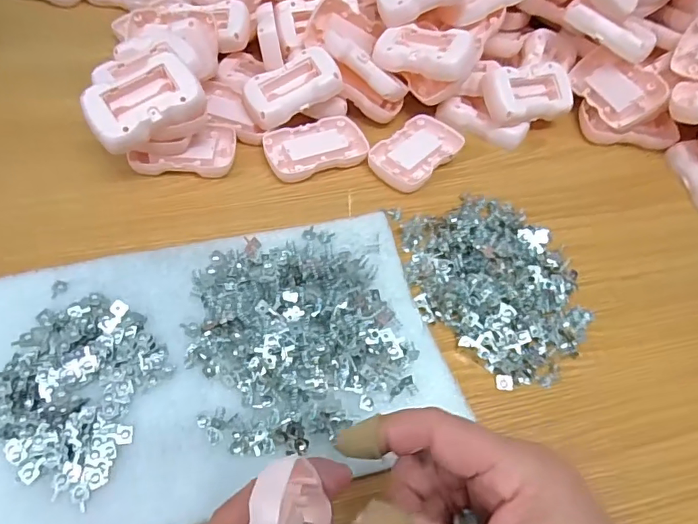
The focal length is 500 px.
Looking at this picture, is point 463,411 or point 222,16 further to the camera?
point 222,16

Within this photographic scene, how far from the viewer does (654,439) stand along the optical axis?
1.077 ft

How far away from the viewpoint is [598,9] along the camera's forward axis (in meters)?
0.486

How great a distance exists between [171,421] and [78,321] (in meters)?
0.093

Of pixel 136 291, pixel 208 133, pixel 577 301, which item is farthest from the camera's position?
pixel 208 133

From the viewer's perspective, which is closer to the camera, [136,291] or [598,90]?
[136,291]

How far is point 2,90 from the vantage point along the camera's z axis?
0.482 meters

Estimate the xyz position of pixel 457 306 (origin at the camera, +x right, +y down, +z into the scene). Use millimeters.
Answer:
(77, 32, 363)

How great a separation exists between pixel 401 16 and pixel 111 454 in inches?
16.92

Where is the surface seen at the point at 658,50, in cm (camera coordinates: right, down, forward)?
(31.0, -21.2, 52.1)

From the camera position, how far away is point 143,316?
0.327 meters

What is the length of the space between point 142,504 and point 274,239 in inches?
7.56

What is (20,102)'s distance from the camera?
480 mm

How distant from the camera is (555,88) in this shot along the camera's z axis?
488 millimetres

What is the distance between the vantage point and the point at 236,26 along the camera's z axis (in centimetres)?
47.8

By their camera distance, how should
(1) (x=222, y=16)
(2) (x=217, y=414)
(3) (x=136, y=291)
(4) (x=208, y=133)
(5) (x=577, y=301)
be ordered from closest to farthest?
(2) (x=217, y=414) → (3) (x=136, y=291) → (5) (x=577, y=301) → (4) (x=208, y=133) → (1) (x=222, y=16)

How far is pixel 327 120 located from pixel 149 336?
0.839 ft

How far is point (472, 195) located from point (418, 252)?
0.085m

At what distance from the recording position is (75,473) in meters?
0.266

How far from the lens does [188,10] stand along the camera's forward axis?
1.542ft

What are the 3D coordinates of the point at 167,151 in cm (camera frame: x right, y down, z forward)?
(-15.0, -9.1, 40.1)

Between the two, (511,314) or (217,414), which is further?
(511,314)

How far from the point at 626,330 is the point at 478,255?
4.87 inches
